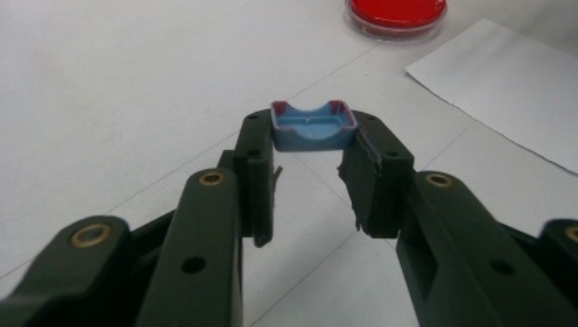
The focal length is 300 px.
Operator: What's the depth of the spot at pixel x=402, y=244 in this frame? (Unit: cm) Tell me briefly.
Robot: Approximately 8.2 centimetres.
Operator: Who is nearer to the camera, the spot at pixel x=101, y=119 or the spot at pixel x=351, y=131? Tell me briefly.
Robot: Going with the spot at pixel x=351, y=131.
Operator: Length of the straight line joining the spot at pixel x=436, y=134 and the spot at pixel x=402, y=244? (Unit: cm) Tell me briefly.
Robot: Straight line: 11.6 centimetres.
